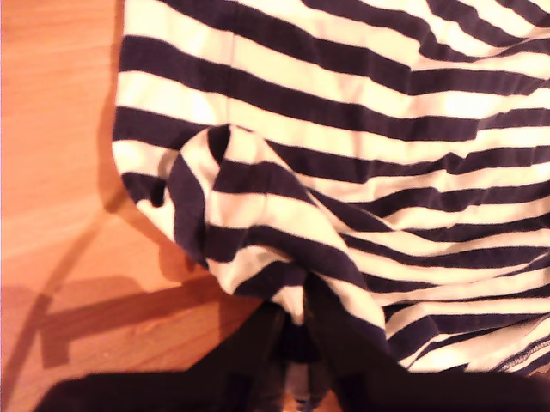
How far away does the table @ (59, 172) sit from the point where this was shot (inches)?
~4.6 in
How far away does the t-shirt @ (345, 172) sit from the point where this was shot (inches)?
~5.9 in
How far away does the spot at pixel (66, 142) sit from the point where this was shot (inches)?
~4.6 in
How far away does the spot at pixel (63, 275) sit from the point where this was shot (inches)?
~4.7 in
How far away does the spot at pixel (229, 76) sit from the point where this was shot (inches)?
~5.1 in
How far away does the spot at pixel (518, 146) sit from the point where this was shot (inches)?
~7.8 in
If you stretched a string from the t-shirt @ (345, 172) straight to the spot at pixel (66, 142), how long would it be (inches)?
~3.7 in
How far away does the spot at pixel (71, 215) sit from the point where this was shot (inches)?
~4.7 in
